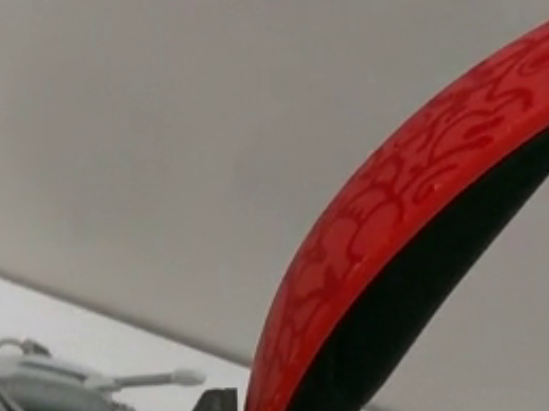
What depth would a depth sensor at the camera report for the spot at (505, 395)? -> The spot at (505, 395) sits about 870 millimeters away.
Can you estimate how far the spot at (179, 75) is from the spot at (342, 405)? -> I get 543 millimeters.
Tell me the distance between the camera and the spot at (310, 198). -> Depth: 703 millimeters.
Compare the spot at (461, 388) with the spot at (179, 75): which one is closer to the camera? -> The spot at (179, 75) is in front.
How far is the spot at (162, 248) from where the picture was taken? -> Approximately 757 millimeters.
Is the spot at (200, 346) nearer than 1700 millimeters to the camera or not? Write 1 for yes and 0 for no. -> 1
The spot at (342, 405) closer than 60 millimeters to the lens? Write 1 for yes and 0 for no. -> 0
